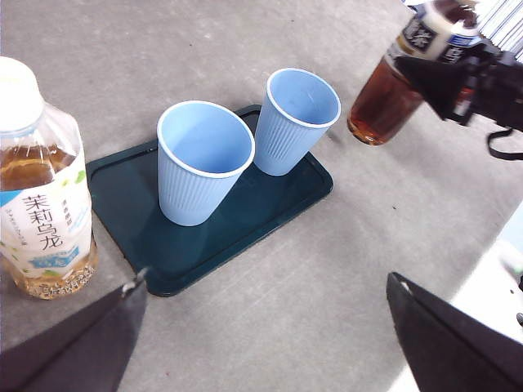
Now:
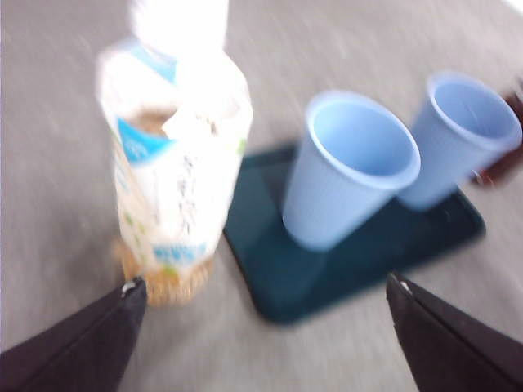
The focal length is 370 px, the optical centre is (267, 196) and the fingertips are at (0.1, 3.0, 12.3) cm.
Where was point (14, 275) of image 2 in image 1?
out of view
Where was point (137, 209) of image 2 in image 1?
[6, 236]
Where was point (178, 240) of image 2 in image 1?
[48, 251]
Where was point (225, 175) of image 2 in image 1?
[73, 200]
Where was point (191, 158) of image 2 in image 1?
[35, 197]
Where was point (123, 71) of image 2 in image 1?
out of view
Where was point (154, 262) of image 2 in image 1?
[34, 269]
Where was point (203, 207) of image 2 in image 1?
[61, 224]
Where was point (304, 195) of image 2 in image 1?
[169, 189]
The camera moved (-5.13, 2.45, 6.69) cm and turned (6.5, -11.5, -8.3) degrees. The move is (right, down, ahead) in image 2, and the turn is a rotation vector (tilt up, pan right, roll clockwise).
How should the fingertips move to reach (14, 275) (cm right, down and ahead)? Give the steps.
In image 1: out of view, so can't triangulate
Depth by eye ≈ 26.0 cm
Right of the camera = (x − centre x) × depth ÷ focal length = (14 − 267) × 26.0 ÷ 370 = -17.8 cm
Down from the camera = (y − centre y) × depth ÷ focal length = (275 − 196) × 26.0 ÷ 370 = 5.6 cm
Offset = (right, down, depth) − fingertips = (-17.8, 5.6, 26.0) − (0.1, 3.0, 12.3) = (-17.9, 2.6, 13.7) cm
Between the fingers? no
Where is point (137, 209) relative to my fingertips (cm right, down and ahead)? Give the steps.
In image 1: (6, 236)
Lens distortion: small
Without the rotation = (6, 236) rotated by (-6.5, 11.5, 8.3) degrees = (97, 243)
Parallax in x = 97 − 137 = -40 px
Pixels from centre = 97 − 267 = -170 px
Depth = (focal length × move right − pixels from centre × move ahead) ÷ parallax = (370 × (-5.13) − (-170) × 6.69) ÷ (-40) = (-1898.1 − (-1137.3)) ÷ (-40) = -760.8 ÷ (-40) = 19.0 cm
Right of the camera = (x − centre x) × depth ÷ focal length = (137 − 267) × 19.0 ÷ 370 = -6.7 cm
Down from the camera = (y − centre y) × depth ÷ focal length = (209 − 196) × 19.0 ÷ 370 = 0.7 cm
Offset = (right, down, depth) − fingertips = (-6.7, 0.7, 19.0) − (0.1, 3.0, 12.3) = (-6.8, -2.3, 6.7) cm
Between the fingers? no
